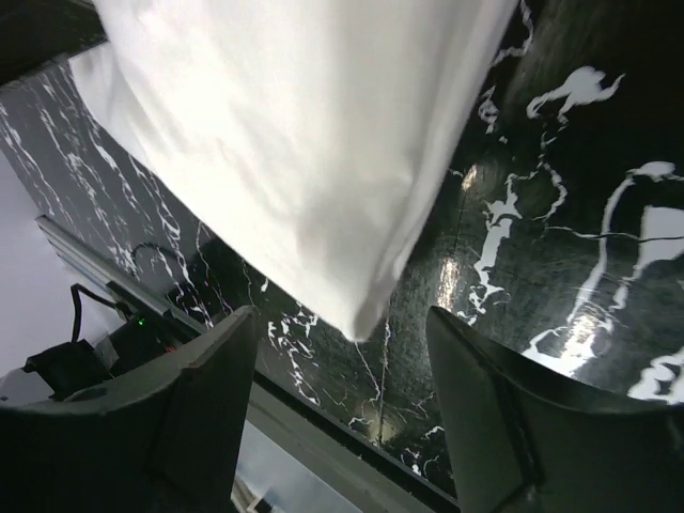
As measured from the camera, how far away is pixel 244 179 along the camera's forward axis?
0.17 m

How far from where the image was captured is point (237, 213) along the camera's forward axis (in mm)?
187

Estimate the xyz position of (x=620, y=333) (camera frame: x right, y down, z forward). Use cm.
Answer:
(9.6, 2.5, 14.4)

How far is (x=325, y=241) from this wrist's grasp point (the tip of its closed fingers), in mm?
33

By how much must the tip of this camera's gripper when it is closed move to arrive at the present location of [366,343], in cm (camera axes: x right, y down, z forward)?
(1.4, 3.0, 10.3)

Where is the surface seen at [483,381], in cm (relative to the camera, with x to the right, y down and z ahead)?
(2.9, 2.6, 9.0)

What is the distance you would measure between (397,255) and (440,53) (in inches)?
2.97

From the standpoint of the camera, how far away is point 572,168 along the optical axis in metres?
0.12

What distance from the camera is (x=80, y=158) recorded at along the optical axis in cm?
37.6

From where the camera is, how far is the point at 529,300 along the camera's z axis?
0.526 ft

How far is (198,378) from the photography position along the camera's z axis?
9.0 centimetres

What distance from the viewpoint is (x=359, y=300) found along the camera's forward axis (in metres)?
0.18

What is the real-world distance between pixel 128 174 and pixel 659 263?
0.34 m

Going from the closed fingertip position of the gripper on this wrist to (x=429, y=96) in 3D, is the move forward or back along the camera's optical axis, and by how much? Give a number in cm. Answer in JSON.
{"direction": "back", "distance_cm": 2.9}

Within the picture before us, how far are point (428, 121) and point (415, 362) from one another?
14.5 centimetres

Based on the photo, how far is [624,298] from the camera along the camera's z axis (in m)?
0.14

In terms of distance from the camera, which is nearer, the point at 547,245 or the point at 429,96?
the point at 429,96

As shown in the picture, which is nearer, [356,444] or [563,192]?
[563,192]

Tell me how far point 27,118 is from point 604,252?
499 mm

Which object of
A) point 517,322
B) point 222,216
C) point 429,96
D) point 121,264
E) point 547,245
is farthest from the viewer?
point 121,264

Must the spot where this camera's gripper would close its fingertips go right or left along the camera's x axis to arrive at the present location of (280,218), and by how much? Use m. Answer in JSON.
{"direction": "left", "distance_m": 0.025}

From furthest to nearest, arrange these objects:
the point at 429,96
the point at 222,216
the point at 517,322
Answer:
1. the point at 222,216
2. the point at 517,322
3. the point at 429,96

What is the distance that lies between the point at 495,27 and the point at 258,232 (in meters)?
0.12

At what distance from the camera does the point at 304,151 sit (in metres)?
0.15

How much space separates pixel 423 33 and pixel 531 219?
70mm

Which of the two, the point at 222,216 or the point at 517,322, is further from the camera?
the point at 222,216

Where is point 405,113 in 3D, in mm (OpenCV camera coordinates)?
(18, -44, 125)
